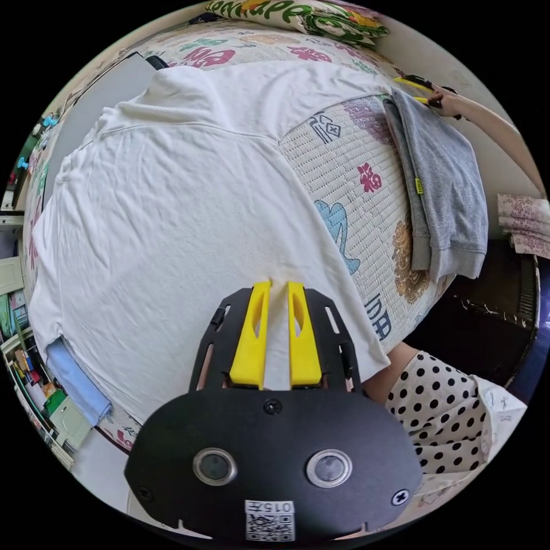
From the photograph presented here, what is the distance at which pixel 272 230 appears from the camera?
0.15m

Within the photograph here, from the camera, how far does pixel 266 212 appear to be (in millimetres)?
145

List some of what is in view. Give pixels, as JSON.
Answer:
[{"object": "patterned bed mat", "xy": [354, 188]}, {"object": "folded grey garment", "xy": [441, 184]}, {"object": "white short sleeve shirt", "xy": [172, 218]}, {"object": "light blue cloth", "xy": [77, 378]}]

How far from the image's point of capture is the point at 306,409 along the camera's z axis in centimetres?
4.8
